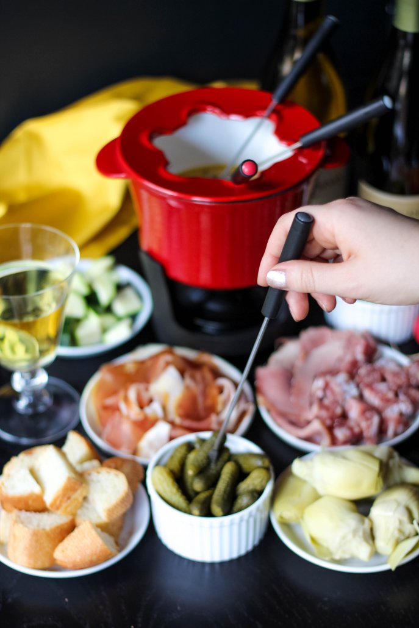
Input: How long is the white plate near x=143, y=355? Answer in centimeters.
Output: About 14.2 cm.
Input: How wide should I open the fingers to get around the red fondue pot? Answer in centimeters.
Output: About 16.9 cm.
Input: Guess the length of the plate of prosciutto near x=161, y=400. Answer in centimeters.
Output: About 14.6 cm.
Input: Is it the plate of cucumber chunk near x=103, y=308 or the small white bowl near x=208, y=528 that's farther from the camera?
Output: The plate of cucumber chunk.
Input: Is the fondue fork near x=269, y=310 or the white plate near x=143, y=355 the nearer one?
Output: The fondue fork.
